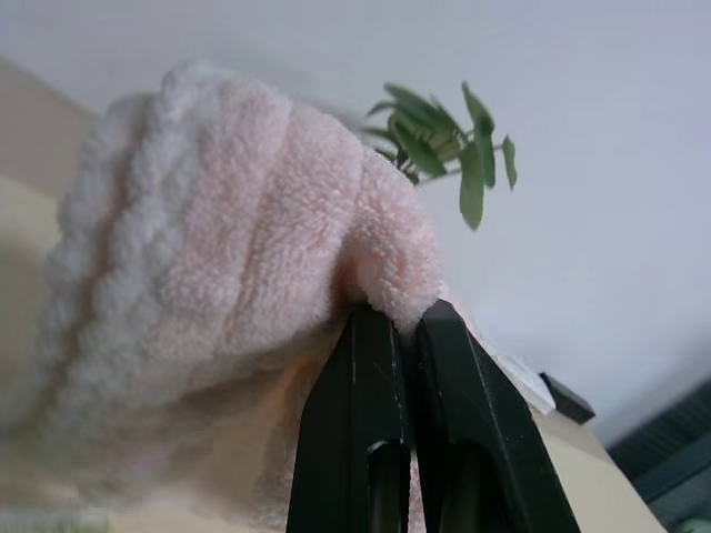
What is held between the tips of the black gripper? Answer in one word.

Towel

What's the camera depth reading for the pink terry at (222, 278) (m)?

0.070

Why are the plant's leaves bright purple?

They aren't purple; they're green.

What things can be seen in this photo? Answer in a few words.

Pink and white towel, black gripper, green leaves, pale wall

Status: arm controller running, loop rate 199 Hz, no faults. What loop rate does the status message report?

199 Hz

